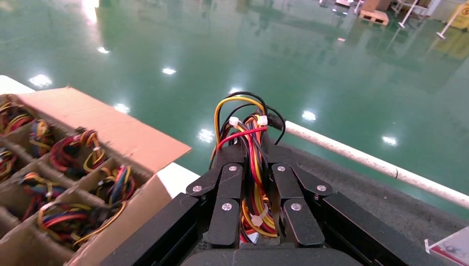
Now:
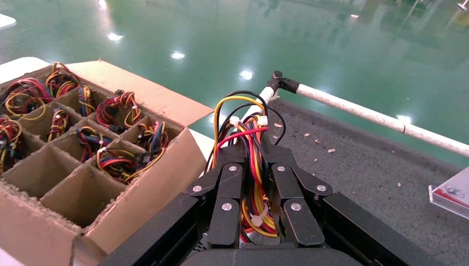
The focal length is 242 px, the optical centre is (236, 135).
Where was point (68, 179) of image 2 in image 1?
out of view
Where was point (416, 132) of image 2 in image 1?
[409, 178]
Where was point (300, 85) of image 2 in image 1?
[286, 122]
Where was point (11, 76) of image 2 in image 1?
out of view
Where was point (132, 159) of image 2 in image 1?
[87, 215]
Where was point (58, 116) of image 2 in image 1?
[1, 159]
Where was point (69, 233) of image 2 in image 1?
out of view
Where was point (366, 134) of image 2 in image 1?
[357, 177]
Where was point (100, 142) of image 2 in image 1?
[48, 194]
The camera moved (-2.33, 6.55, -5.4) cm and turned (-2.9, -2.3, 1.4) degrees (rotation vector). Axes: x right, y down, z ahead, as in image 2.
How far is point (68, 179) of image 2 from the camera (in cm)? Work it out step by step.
Same point in image 1: out of view, so can't triangulate
Depth by eye ≈ 38.2 cm
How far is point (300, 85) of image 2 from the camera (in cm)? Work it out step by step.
Same point in image 1: (286, 122)
Lens distortion: small
Corrected for the turn = (286, 122) rotated by (2.9, 2.3, -1.4) degrees = (296, 108)
Parallax in y = 108 - 85 = 23 px
Pixels from centre = 108 - 135 = -27 px
Depth = (focal length × move down - pixels from centre × move ahead) / parallax = (242 × 6.55 - (-27) × (-5.4)) / 23 = (1585.1 - 145.8) / 23 = 1439.3 / 23 = 62.6 cm
